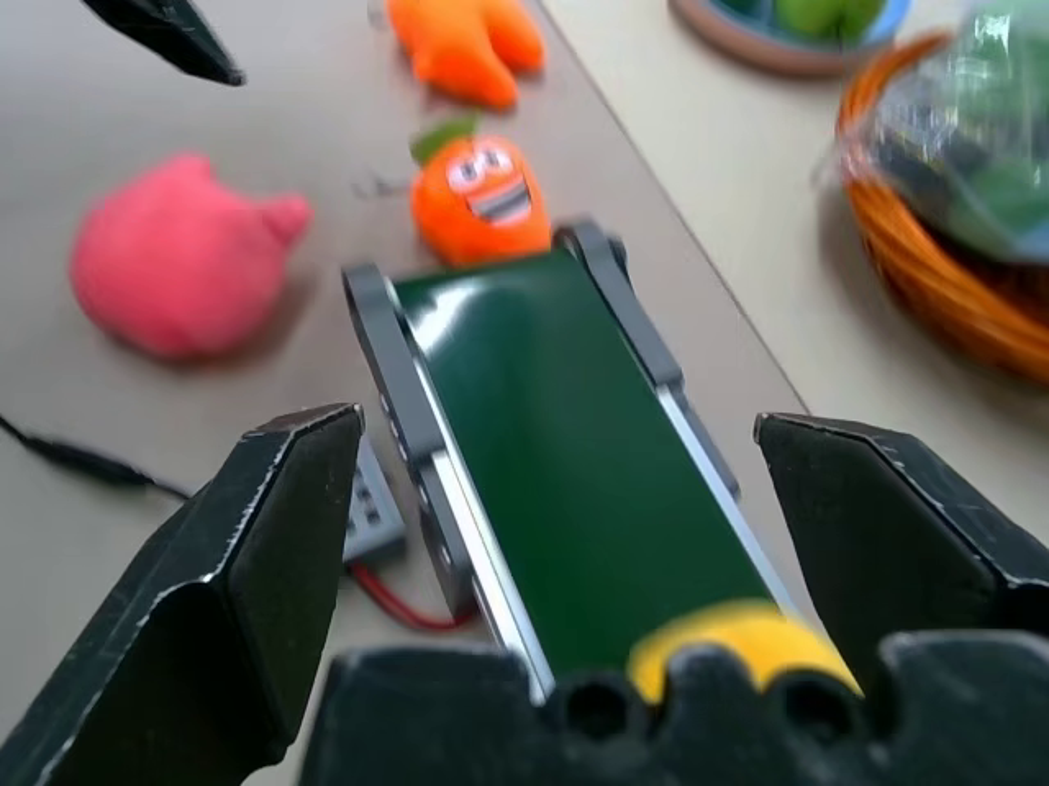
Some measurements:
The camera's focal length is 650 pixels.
- depth of the toy seen at (176,271)
Give it in cm.
- It's 27.1 cm away.
- teleop here, will the toy seen at (176,271) fit between the pads at 16 cm open?
- yes
